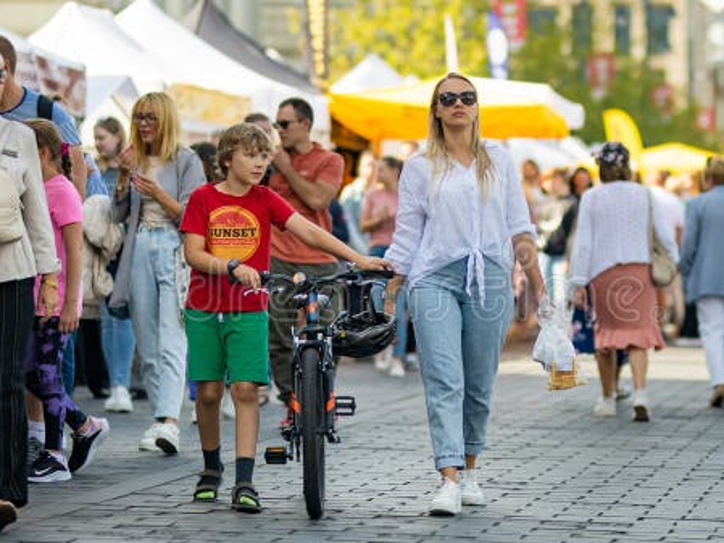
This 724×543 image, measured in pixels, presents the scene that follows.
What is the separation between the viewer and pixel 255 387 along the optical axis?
9.41 metres

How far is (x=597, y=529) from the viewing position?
8789 mm

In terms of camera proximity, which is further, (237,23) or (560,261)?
(237,23)

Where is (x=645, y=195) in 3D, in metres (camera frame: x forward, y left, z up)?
(15.31, -1.94, 0.52)

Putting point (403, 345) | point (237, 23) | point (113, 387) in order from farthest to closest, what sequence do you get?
1. point (237, 23)
2. point (403, 345)
3. point (113, 387)

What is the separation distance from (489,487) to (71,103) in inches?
273

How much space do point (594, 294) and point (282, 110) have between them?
316 centimetres

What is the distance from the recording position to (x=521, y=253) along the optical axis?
9.70m

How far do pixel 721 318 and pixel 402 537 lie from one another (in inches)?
308

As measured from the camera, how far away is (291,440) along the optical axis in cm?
950

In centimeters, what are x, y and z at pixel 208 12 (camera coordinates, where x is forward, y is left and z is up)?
(2481, 169, 286)

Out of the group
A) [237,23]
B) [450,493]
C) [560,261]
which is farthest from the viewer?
[237,23]

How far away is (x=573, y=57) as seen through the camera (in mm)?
76909

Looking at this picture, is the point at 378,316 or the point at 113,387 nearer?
the point at 378,316

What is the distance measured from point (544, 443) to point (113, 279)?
8.64 feet

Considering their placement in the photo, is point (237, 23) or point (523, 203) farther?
point (237, 23)

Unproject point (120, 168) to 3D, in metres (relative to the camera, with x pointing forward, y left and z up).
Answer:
(12.98, 1.39, 0.59)

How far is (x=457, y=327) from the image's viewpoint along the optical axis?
9.49 m

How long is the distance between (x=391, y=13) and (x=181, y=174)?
36.8m

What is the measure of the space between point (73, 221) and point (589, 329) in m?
7.30

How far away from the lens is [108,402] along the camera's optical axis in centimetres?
1488

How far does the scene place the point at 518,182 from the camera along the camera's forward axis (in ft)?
32.7

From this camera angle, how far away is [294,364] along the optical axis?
9417mm
